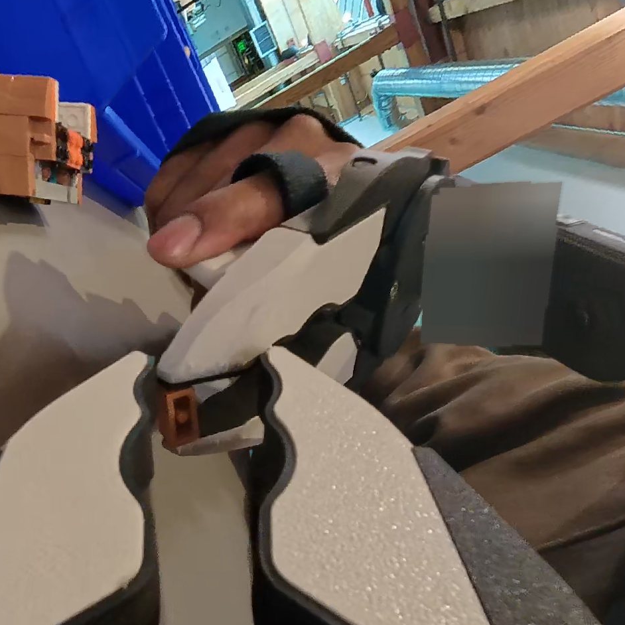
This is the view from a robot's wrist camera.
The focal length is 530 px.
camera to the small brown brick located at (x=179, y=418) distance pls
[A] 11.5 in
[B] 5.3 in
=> B
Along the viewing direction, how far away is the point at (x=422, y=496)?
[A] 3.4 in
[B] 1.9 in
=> A
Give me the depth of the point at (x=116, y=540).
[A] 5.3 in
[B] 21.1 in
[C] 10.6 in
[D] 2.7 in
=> D
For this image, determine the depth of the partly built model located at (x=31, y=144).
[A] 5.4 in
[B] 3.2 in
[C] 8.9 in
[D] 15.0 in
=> C
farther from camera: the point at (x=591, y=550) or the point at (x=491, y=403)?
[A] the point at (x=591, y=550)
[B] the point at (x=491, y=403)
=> B
